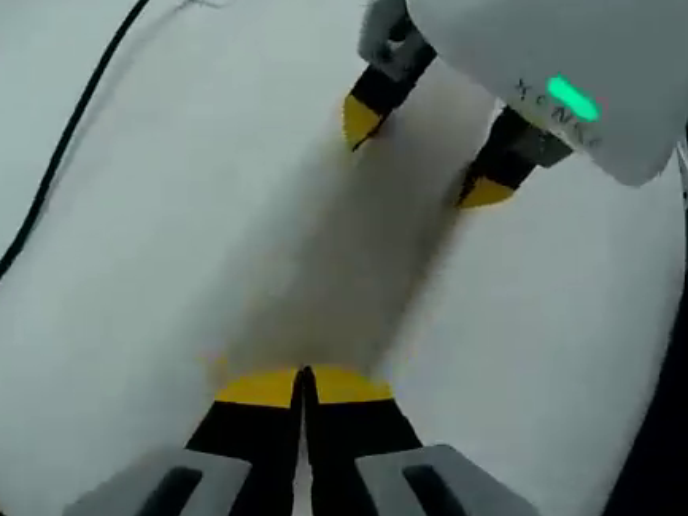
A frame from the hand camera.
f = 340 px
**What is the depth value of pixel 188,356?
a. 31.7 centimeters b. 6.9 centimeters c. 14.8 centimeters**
c

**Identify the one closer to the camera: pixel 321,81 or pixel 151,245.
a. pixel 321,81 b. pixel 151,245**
b

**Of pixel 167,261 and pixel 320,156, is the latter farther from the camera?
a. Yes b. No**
a

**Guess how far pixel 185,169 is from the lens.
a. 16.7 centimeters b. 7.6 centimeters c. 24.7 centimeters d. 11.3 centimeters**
a

